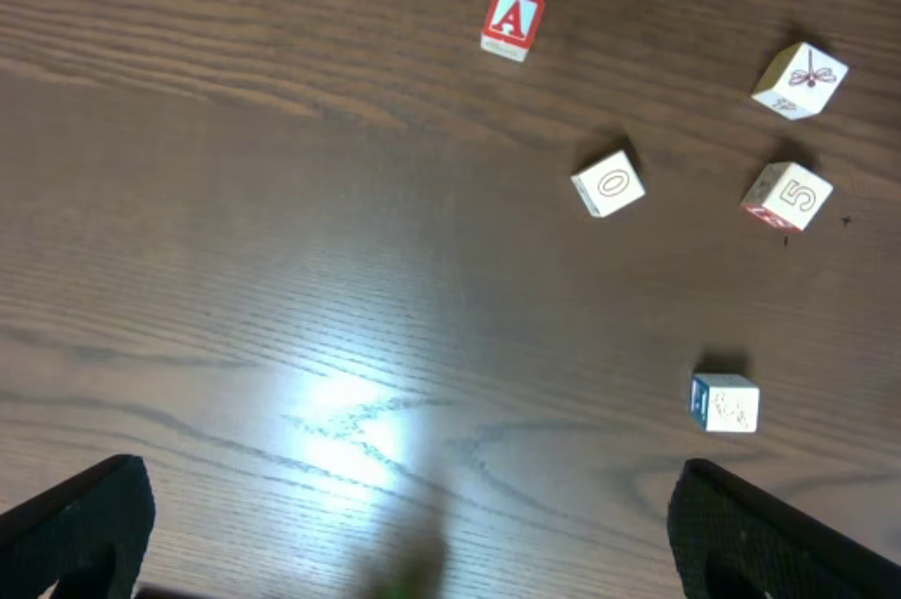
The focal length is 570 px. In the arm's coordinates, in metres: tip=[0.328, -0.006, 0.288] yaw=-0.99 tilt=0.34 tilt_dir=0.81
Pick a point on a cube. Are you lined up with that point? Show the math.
Cube: at (607, 183)
Spot straight below the gripper: (437, 280)
Gap right in the picture: about 0.102 m
Gap up in the picture: about 0.066 m
Picture right, in the arm's axes = (cos(yaw), sin(yaw)) = (cos(-0.99), sin(-0.99)) = (0.549, -0.836)
Picture up, in the arm's axes = (-sin(yaw), cos(yaw)) = (0.836, 0.549)
Move = gap right * picture right + gap up * picture up = 0.102 * (0.549, -0.836) + 0.066 * (0.836, 0.549) = (0.111, -0.049) m
New position = tip + move = (0.328, -0.006) + (0.111, -0.049) = (0.439, -0.055) m
Distance to move = sqrt(0.111^2 + (-0.049)^2) = 0.121 m
Lined up (within 0.02 m)? 0.121 >= 0.02, so no
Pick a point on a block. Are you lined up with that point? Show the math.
Block: at (806, 74)
Spot straight below the gripper: (437, 280)
Gap right in the picture: about 0.211 m
Gap up in the picture: about 0.130 m
Picture right, in the arm's axes = (cos(yaw), sin(yaw)) = (cos(-0.99), sin(-0.99)) = (0.549, -0.836)
Picture up, in the arm's axes = (-sin(yaw), cos(yaw)) = (0.836, 0.549)
Move = gap right * picture right + gap up * picture up = 0.211 * (0.549, -0.836) + 0.130 * (0.836, 0.549) = (0.225, -0.105) m
New position = tip + move = (0.328, -0.006) + (0.225, -0.105) = (0.553, -0.111) m
Distance to move = sqrt(0.225^2 + (-0.105)^2) = 0.248 m
Lined up (within 0.02 m)? 0.248 >= 0.02, so no
